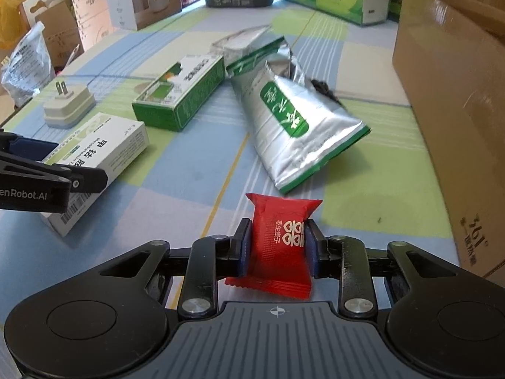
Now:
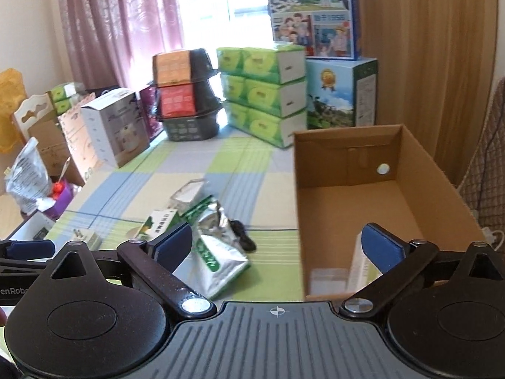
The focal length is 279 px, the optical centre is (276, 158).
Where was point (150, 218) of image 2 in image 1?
[177, 65]
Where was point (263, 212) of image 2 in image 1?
[349, 80]
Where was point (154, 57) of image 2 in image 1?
out of view
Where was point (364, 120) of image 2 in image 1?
hidden
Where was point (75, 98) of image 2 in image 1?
out of view
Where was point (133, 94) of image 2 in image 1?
out of view
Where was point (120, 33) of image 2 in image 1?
out of view
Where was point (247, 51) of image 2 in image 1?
out of view
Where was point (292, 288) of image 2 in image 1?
[423, 185]
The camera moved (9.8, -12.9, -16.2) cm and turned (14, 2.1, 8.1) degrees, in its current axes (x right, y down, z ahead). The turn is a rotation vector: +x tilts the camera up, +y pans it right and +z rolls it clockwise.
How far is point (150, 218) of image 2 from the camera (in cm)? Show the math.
Match in image 1: (177, 65)
Lens distortion: too large to triangulate
Estimated depth ≈ 47.3 cm
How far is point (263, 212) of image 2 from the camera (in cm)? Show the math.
Match in image 1: (349, 80)
Lens distortion: too large to triangulate
Estimated depth ≈ 51.2 cm
